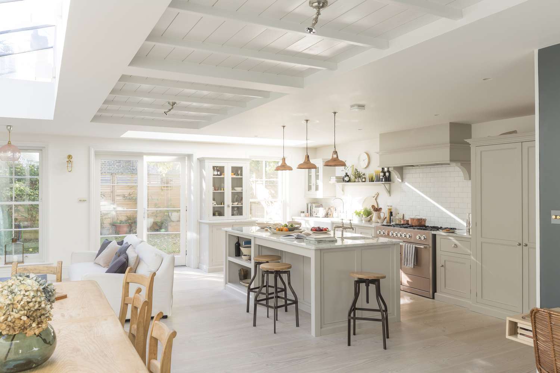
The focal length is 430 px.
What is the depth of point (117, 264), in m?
4.85
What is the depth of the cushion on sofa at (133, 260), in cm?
502.0
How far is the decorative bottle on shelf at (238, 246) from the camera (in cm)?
650.4
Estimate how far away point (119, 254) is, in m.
5.31
